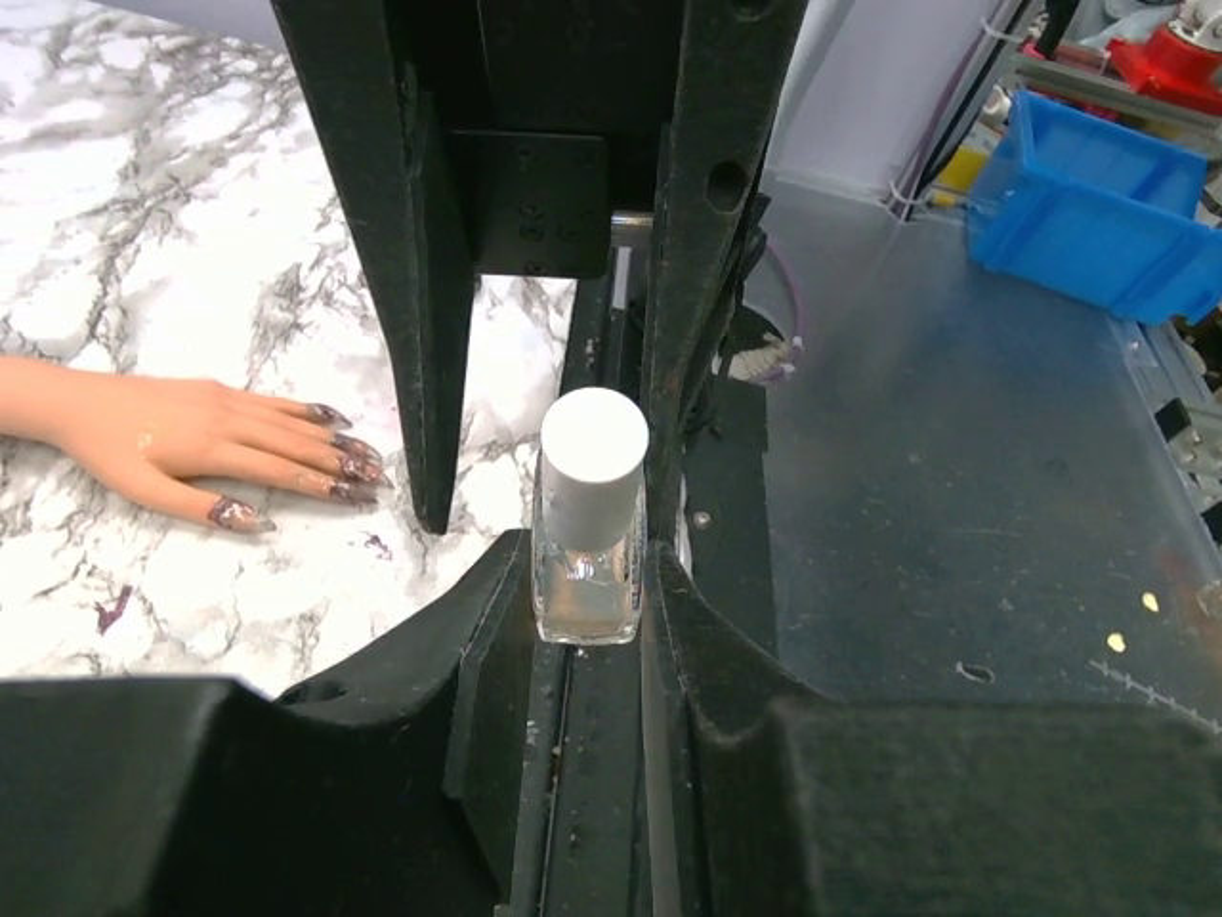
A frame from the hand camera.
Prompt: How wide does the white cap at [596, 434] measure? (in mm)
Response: About 15 mm

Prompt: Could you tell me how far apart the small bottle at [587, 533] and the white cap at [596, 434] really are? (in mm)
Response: About 21 mm

